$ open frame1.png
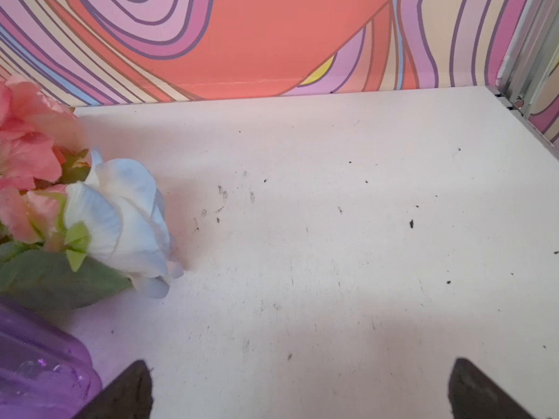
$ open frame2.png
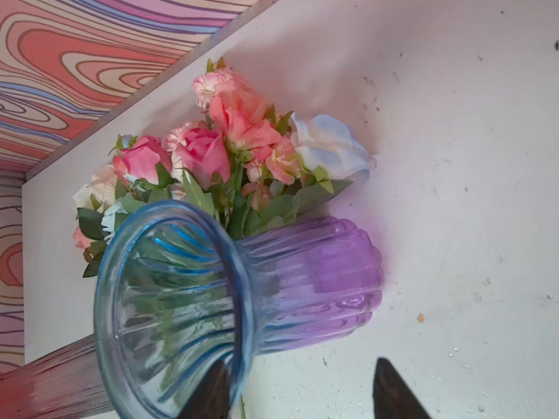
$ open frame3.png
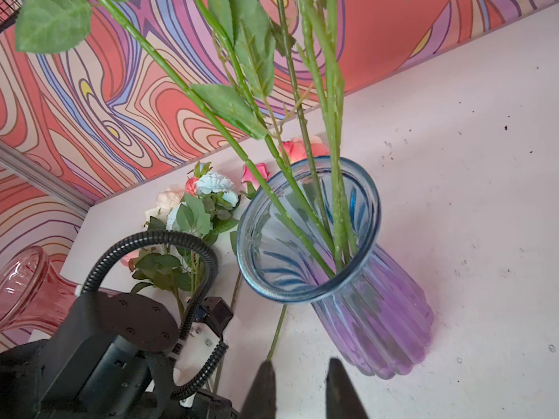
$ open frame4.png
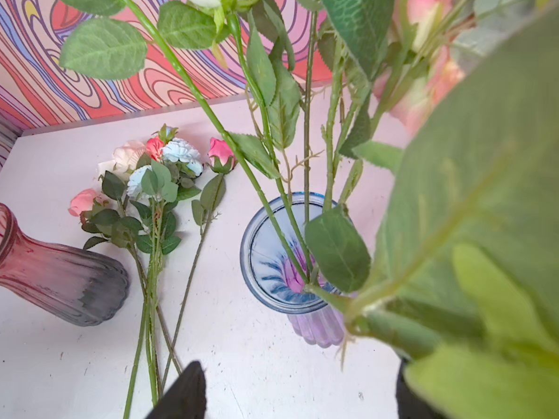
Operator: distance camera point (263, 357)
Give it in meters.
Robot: Approx. 0.445m
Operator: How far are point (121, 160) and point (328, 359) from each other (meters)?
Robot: Approx. 0.497m
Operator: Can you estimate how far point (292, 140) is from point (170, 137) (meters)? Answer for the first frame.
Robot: Approx. 0.127m
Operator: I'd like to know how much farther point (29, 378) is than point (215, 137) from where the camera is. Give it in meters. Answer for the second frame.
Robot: Approx. 0.048m
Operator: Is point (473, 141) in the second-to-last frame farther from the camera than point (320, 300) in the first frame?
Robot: Yes
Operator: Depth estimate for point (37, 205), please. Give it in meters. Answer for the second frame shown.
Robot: Approx. 0.715m
